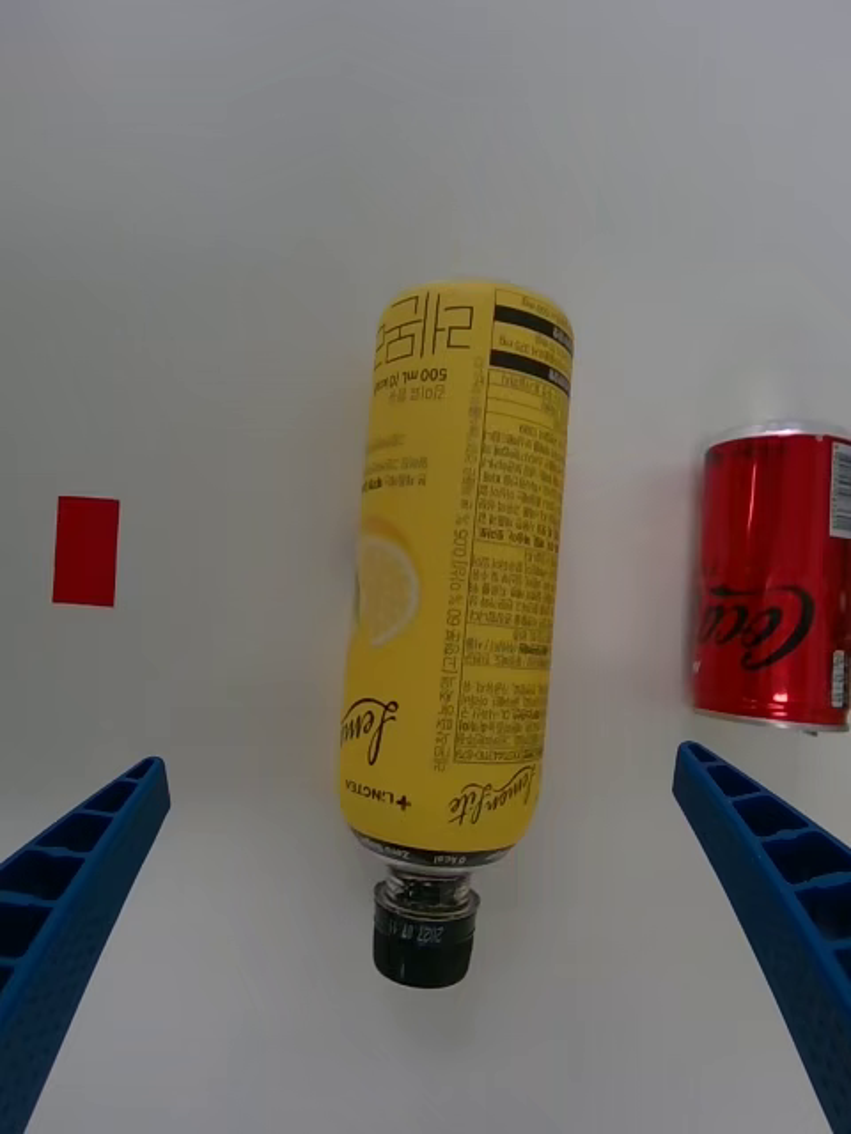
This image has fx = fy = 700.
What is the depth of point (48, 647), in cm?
22.4
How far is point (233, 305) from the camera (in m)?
0.243
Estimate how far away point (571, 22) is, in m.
0.280
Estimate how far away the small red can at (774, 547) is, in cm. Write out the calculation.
Actual size ≈ 10.1 cm
Opposite edges: (770, 722), (778, 425)
Apparent size = √((778 - 770)² + (722 - 425)²) = 297 px
Depth = focal length × actual size / apparent size = 700 × 10.1 / 297 = 23.8 cm
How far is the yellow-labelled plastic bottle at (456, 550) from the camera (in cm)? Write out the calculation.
Actual size ≈ 20.4 cm
Opposite edges: (422, 986), (478, 280)
Apparent size = √((478 - 422)² + (986 - 280)²) = 708 px
Depth = focal length × actual size / apparent size = 700 × 20.4 / 708 = 20.2 cm
